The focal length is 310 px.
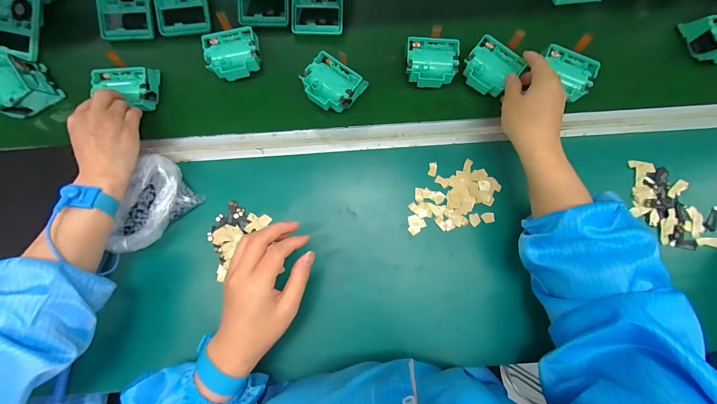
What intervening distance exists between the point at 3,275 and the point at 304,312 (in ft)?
1.011

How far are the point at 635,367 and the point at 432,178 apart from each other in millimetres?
283

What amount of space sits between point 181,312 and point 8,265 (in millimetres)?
186

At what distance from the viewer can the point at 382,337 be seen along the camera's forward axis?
413mm

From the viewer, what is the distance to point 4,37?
0.500 m

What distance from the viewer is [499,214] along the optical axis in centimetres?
43.0

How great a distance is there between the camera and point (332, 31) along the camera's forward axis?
491 mm

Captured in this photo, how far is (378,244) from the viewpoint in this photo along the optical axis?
1.404ft

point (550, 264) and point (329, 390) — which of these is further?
point (550, 264)

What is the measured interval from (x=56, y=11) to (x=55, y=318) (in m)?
0.521

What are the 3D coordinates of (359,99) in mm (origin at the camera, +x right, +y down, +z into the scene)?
(1, -157, 474)

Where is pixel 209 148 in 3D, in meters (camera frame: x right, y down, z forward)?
(-0.217, -0.077, 0.451)

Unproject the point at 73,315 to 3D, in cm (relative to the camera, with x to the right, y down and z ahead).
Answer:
(-28.9, 11.5, 31.4)

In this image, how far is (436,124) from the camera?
18.03 inches

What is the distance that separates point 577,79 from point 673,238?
0.828ft

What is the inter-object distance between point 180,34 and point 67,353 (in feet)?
1.514

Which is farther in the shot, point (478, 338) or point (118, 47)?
point (118, 47)

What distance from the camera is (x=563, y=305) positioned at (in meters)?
0.337

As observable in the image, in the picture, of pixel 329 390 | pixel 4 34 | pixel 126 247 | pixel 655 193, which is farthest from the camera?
pixel 4 34

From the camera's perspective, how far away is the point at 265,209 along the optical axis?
0.436 metres

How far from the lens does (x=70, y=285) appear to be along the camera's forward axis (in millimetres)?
309

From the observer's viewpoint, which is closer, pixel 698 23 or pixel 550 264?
pixel 550 264

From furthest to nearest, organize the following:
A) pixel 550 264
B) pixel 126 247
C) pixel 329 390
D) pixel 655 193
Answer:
pixel 655 193
pixel 126 247
pixel 550 264
pixel 329 390
